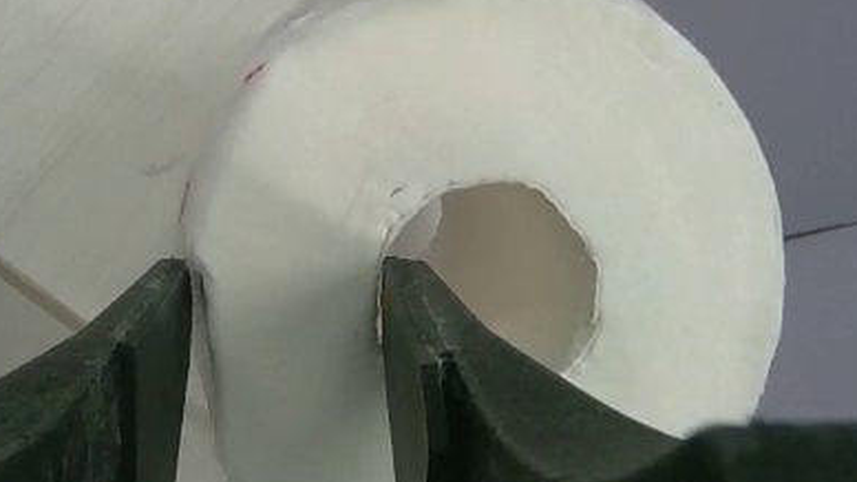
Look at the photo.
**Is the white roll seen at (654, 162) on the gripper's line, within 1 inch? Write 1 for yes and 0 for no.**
0

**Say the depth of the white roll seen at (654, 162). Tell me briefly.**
Measured from the camera, the white roll seen at (654, 162) is 5.7 inches away.

